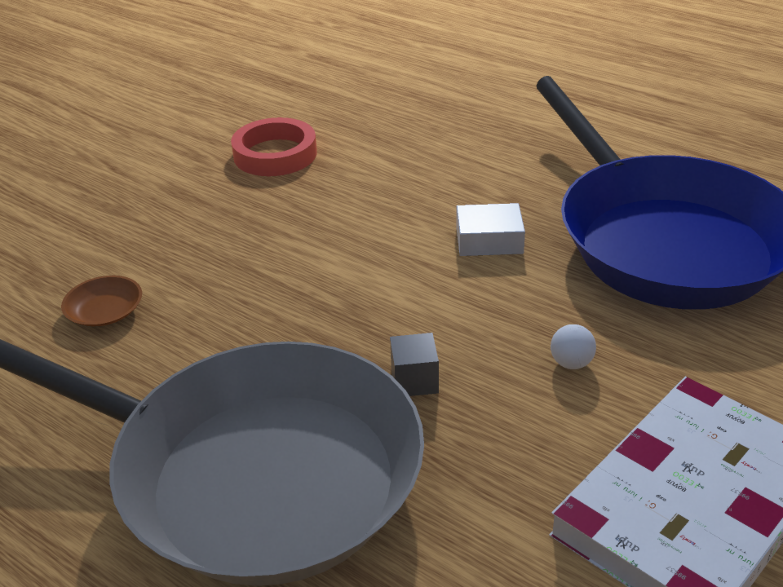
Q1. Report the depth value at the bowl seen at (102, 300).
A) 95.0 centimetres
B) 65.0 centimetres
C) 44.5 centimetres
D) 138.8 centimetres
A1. A

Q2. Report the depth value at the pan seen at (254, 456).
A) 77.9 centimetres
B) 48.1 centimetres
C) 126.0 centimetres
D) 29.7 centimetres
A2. A

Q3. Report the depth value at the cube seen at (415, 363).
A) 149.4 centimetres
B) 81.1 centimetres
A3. B

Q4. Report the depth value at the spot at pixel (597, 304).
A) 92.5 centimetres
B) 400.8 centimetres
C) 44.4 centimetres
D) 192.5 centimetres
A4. A

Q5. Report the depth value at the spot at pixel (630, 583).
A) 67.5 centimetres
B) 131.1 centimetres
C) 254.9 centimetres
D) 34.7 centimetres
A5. A

